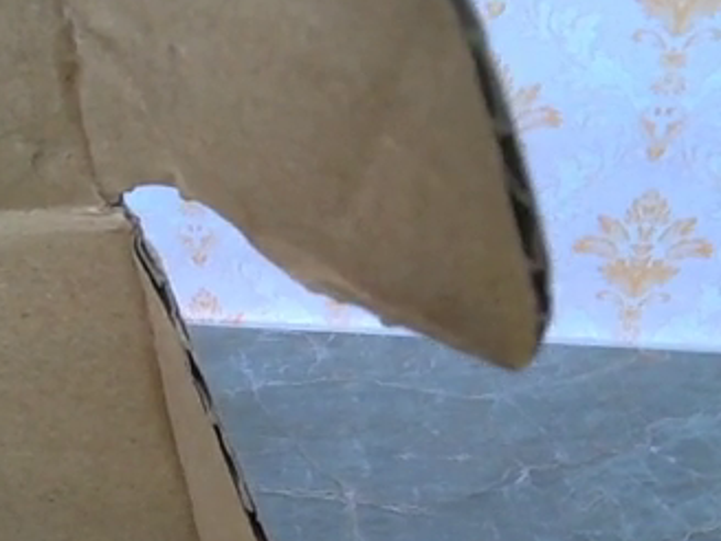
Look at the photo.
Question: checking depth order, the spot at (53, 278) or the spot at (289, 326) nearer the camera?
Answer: spot at (53, 278)

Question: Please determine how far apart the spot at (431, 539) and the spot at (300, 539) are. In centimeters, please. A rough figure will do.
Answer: 5

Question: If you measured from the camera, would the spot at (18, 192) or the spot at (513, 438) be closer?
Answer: spot at (18, 192)

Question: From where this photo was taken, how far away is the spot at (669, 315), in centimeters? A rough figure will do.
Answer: 42

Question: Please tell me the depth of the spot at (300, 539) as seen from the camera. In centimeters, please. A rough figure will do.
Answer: 31

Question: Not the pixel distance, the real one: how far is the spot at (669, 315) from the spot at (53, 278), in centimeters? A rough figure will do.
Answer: 38

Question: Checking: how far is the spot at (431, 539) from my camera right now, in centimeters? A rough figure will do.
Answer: 31

